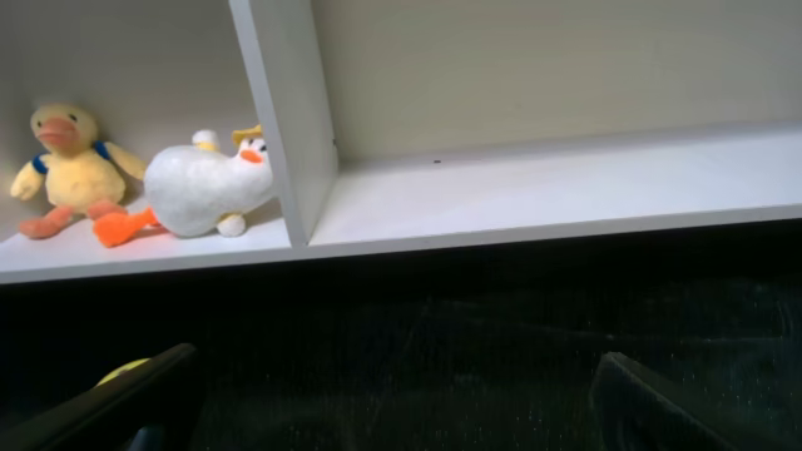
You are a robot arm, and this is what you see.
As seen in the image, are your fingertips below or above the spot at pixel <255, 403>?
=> above
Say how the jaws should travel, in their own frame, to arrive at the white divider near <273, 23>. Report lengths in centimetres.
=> left: 9.0 cm, up: 6.6 cm, forward: 23.8 cm
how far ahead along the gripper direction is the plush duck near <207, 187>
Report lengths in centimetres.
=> ~22.0 cm
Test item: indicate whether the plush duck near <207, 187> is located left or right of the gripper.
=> left
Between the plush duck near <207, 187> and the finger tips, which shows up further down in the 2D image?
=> the finger tips
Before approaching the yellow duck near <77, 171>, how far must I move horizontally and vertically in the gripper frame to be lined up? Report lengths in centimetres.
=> left: 32.0 cm, down: 6.4 cm
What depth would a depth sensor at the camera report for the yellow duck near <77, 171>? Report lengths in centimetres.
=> ~39.8 cm
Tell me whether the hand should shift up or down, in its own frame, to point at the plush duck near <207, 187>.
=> down
